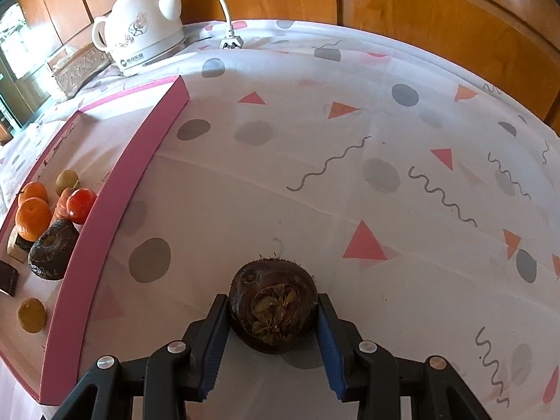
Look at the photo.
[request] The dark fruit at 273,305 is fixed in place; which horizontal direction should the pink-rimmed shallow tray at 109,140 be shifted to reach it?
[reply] right
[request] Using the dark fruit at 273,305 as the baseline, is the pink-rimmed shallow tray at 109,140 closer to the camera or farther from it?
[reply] farther
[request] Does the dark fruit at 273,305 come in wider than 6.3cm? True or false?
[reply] False
